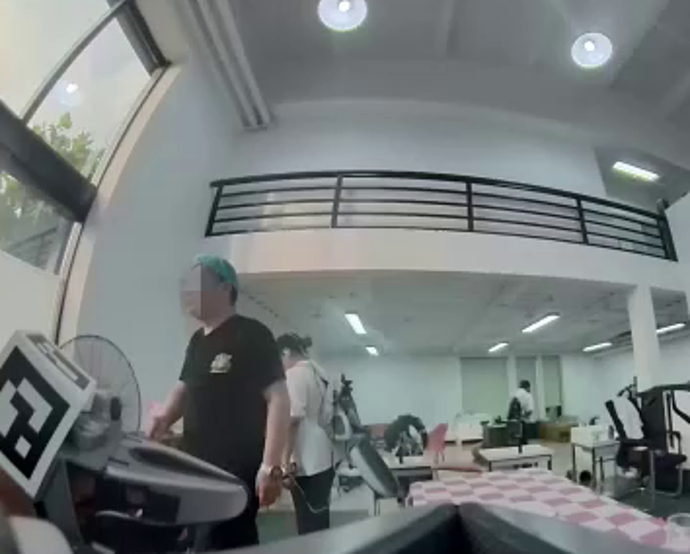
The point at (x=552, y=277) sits 2.69 metres from the camera.
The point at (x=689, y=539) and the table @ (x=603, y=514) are 0.41 metres apart.
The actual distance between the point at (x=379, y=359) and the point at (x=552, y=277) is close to 4.38 metres.
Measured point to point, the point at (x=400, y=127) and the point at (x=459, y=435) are 5.84 metres apart.
